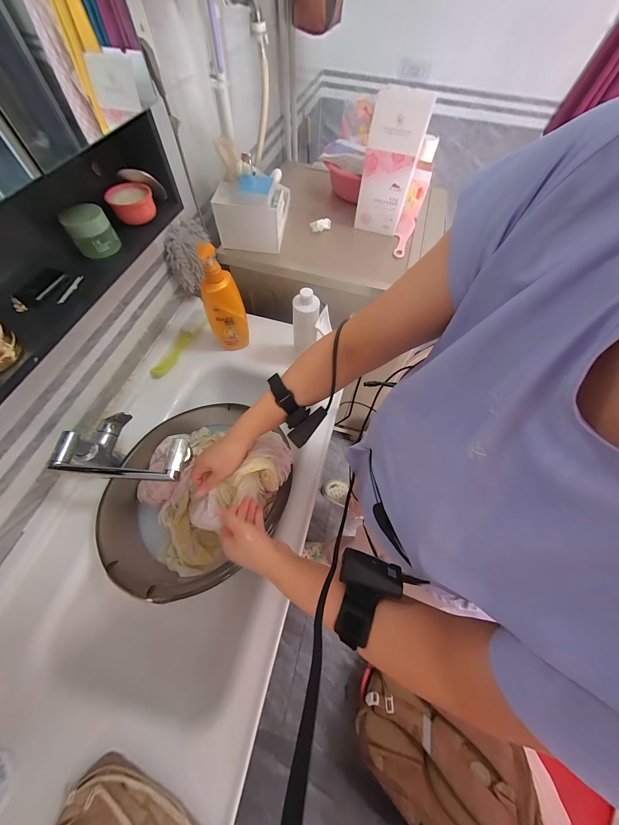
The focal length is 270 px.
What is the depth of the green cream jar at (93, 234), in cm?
42.7
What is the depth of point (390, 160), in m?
0.658
